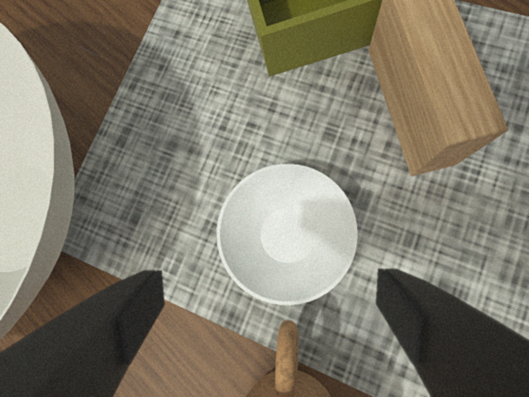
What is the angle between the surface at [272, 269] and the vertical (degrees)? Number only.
46
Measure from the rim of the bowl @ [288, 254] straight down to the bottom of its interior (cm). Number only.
2.5
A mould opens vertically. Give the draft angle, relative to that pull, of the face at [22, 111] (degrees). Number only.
41
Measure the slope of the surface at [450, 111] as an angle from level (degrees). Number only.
0
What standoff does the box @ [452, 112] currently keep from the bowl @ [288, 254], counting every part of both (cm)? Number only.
5.0
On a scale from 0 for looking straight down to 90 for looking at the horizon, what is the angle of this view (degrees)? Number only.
13
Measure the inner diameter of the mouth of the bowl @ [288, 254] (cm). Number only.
8.3
